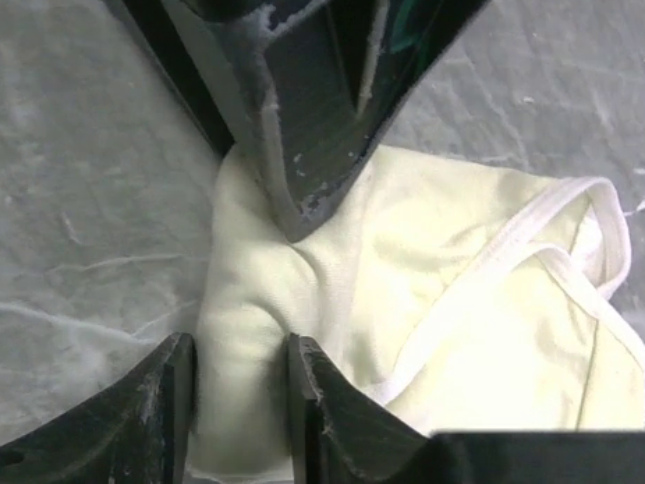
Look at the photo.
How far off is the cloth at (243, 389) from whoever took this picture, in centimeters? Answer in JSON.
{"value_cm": 14}

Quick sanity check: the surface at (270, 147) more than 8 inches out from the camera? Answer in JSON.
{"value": false}

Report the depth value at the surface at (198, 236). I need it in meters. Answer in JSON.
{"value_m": 0.16}

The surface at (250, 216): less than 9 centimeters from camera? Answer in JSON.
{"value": false}

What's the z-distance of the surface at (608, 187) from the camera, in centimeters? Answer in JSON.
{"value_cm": 20}

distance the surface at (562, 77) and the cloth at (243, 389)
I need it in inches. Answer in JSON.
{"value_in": 6}

